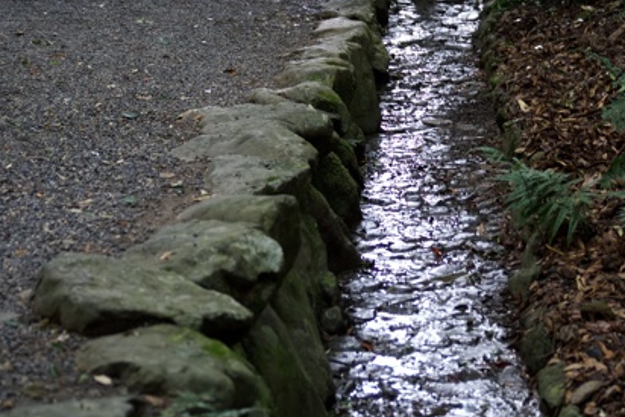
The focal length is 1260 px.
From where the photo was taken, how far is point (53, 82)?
792 centimetres

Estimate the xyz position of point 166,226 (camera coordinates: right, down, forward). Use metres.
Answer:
(-0.61, 0.07, 5.35)

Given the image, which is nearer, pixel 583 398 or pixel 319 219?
pixel 583 398

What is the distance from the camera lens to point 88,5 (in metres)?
10.6

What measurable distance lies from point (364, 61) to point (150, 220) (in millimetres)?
4038

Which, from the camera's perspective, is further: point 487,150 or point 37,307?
point 487,150

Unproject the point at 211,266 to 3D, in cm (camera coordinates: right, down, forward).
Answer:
(-37, 21, 481)

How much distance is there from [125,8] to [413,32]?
8.08 feet

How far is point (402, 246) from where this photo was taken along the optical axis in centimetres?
716

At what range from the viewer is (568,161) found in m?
6.97

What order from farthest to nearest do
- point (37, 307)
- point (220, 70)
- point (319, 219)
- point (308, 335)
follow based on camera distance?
1. point (220, 70)
2. point (319, 219)
3. point (308, 335)
4. point (37, 307)

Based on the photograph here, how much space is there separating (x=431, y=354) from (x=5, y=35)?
4.84m

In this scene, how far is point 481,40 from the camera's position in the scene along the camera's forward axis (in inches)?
403

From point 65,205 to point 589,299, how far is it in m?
2.38

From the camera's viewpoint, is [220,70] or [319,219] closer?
[319,219]

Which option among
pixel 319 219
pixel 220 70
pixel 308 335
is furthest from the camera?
pixel 220 70

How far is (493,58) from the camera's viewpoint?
9522 mm

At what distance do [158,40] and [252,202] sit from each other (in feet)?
13.0

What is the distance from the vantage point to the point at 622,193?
238 inches

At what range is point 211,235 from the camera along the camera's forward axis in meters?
5.08

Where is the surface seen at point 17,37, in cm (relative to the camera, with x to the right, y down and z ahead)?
(-214, -125, 930)

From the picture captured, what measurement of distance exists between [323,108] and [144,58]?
1.59 m

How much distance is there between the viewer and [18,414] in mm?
3672
